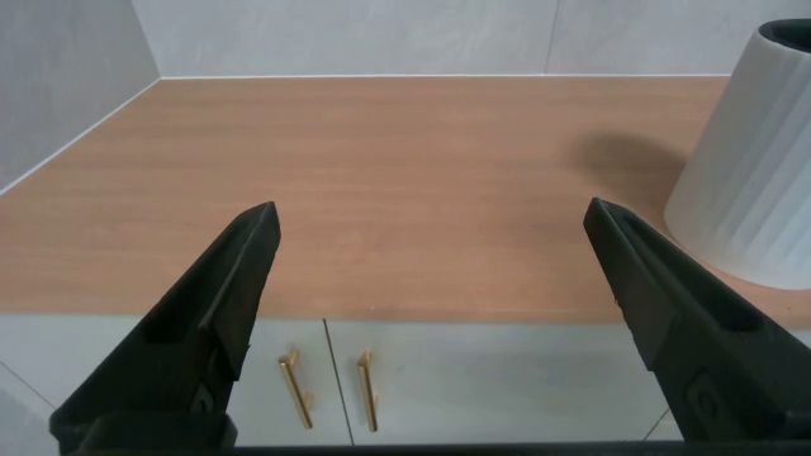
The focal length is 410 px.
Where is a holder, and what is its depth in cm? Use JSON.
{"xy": [748, 152], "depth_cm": 34.9}
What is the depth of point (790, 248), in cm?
36.0
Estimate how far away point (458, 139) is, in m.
0.623
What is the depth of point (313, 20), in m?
0.780
